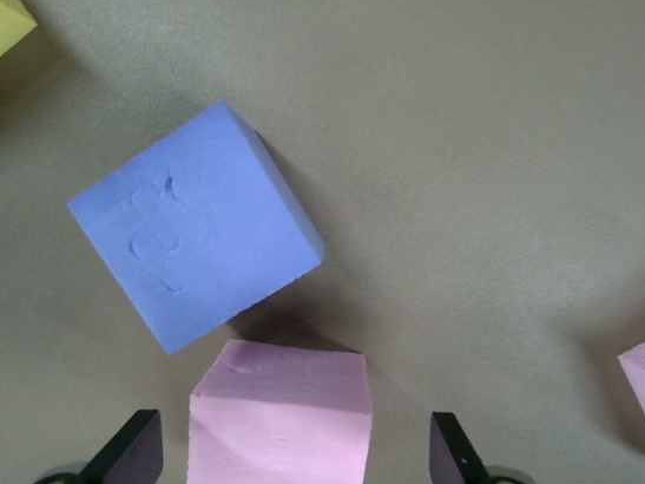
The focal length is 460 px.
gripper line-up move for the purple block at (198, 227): 29 millimetres left, 76 millimetres up.
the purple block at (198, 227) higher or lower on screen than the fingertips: Higher.
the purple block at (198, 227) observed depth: 142 millimetres.
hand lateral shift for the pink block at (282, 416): 3 millimetres left.
